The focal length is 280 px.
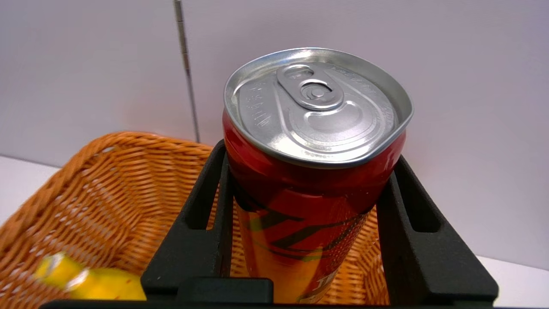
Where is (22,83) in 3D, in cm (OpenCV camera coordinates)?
(-22.6, -6.5, 24.4)

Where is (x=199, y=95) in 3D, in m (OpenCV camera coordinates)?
(-0.060, -0.048, 0.218)

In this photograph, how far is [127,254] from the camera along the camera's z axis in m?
0.254

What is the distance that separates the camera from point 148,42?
0.192 metres

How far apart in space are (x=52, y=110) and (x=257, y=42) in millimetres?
222

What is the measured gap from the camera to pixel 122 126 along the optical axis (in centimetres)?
26.1

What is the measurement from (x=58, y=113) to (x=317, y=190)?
0.290 meters

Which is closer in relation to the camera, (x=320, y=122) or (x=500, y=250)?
(x=320, y=122)

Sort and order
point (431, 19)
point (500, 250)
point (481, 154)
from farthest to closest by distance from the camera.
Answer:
point (500, 250) > point (481, 154) > point (431, 19)

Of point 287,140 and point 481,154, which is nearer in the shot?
point 287,140

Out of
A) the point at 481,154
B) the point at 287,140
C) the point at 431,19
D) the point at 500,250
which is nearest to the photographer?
the point at 287,140

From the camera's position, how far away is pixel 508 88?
0.168 metres

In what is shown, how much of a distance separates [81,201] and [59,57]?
0.115 metres

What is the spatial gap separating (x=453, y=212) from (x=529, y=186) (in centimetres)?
6.2

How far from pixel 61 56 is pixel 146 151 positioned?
9.7 centimetres

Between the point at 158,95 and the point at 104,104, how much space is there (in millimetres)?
59

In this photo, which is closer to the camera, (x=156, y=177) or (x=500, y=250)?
(x=156, y=177)

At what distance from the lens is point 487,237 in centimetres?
28.2

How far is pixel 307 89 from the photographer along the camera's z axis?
101mm

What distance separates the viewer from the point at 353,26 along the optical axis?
160mm

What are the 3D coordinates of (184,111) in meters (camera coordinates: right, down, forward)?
(-0.077, -0.038, 0.233)

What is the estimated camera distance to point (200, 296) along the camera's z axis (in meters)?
0.064

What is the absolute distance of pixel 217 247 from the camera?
78 mm
